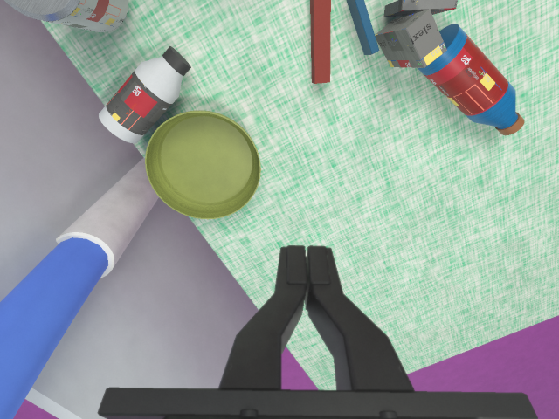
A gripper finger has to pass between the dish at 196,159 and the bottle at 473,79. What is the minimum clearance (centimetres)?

22.6

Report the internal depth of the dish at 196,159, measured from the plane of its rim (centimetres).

3.3

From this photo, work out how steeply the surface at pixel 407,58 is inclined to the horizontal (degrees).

90

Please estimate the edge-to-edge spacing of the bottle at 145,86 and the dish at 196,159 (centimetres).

0.8

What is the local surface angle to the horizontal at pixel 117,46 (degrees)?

0

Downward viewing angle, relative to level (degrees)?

63

